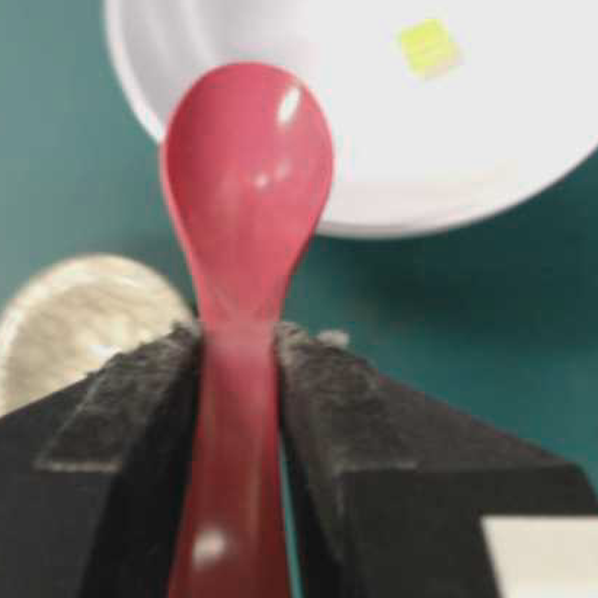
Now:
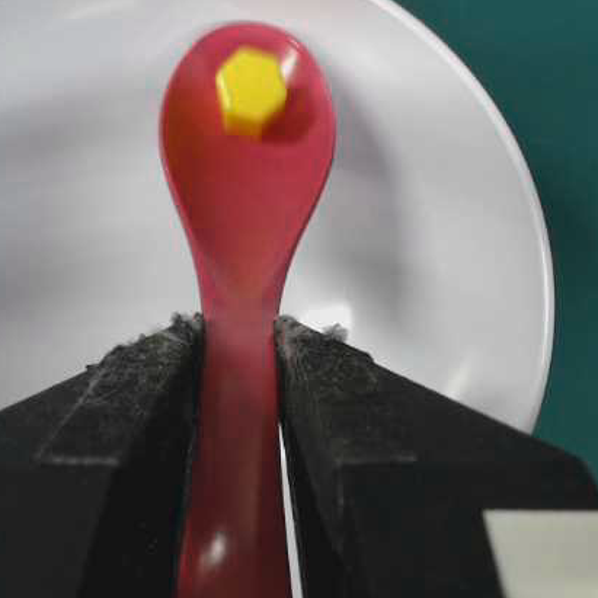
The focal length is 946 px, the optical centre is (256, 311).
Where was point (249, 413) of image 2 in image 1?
moved
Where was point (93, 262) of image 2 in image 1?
[292, 23]
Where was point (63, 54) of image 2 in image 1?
out of view
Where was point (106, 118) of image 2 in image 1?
out of view
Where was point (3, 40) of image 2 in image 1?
out of view
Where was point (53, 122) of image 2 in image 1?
out of view
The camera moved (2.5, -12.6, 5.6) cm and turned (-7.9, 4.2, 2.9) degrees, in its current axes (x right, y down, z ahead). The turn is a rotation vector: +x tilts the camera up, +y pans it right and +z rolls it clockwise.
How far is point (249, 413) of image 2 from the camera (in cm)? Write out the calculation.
Same point in image 1: it moved, so can't triangulate
Depth ≈ 15.9 cm
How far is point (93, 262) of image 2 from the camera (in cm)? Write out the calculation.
Same point in image 1: (292, 23)
Lens distortion: small
Without the rotation = (292, 23) rotated by (7.9, -4.2, -2.9) degrees = (204, -127)
Disparity in y = -127 − 262 = -389 px
Pixels from centre = -127 − 311 = -438 px
Depth = (focal length × move down − pixels from centre × move ahead) / disparity = (946 × (-12.6) − (-438) × 5.6) / (-389) = (-11919.6 − (-2452.8)) / (-389) = -9466.8 / (-389) = 24.3 cm
